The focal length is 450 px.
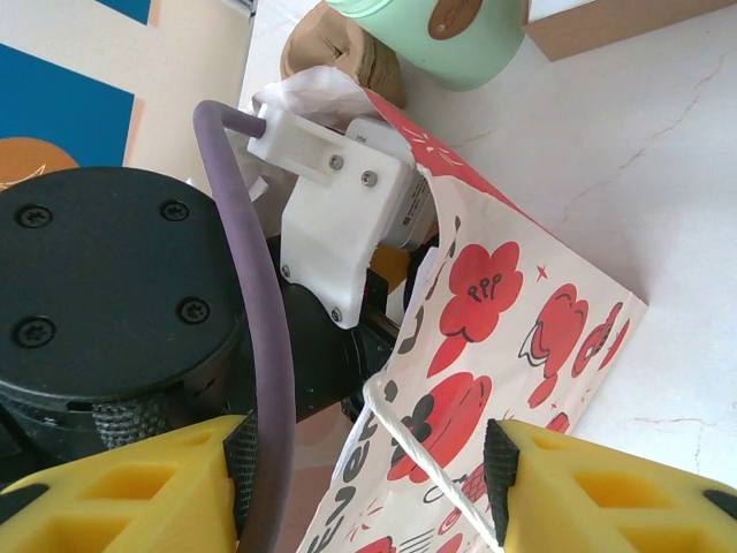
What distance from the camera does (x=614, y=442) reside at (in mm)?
306

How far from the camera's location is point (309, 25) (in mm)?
442

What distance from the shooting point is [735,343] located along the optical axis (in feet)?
0.881

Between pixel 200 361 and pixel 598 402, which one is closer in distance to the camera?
pixel 200 361

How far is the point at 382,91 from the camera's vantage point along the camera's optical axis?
1.386ft

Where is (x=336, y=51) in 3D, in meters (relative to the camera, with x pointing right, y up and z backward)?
(-0.030, 0.231, -0.462)

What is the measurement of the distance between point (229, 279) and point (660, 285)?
30.0 cm

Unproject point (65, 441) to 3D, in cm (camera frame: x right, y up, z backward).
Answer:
(-6.9, -3.8, -10.3)

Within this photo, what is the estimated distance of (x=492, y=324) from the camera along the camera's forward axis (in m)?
0.163

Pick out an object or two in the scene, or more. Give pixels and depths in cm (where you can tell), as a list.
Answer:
- thin white twisted cord handle (420, 455)
- pale marbled table (656, 173): 30.7 cm
- white plastic bracket (335, 220): 16.8 cm
- smooth purple cable (259, 300)
- mint-green holder (462, 38): 35.7 cm

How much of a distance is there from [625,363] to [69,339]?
0.326 meters

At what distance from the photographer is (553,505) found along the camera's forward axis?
6.3 cm

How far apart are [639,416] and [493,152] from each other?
0.772 feet

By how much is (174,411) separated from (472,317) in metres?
0.096

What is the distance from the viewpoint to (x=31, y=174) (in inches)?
24.15

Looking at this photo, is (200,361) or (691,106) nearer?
(200,361)

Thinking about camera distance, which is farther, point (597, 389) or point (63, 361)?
point (597, 389)

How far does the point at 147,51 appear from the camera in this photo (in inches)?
27.53
